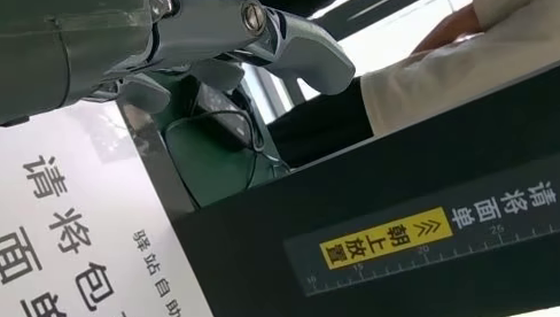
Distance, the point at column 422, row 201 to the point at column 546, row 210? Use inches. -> 2.8
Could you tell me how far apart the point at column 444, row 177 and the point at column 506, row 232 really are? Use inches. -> 2.0
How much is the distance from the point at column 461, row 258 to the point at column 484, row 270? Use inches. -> 0.6
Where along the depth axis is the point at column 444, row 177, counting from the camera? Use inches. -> 13.2
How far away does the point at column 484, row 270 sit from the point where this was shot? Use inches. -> 13.2
